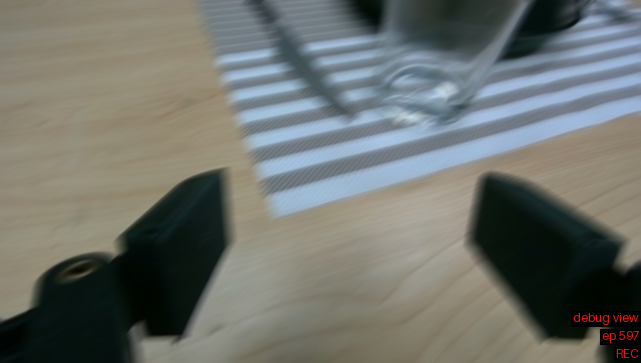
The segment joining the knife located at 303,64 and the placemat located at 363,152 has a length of 92 millimeters.
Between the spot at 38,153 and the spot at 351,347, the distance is 189 millimeters.
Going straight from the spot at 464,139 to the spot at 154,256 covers 187 millimeters.
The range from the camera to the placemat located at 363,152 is 190 millimeters.
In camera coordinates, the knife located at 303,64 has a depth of 239 millimeters.
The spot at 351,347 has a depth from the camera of 125 millimeters.
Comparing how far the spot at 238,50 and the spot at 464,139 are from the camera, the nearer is the spot at 464,139.
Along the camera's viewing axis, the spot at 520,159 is 194 millimeters out.
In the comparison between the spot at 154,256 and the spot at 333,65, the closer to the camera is the spot at 154,256.
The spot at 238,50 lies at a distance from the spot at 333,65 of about 74 millimeters.
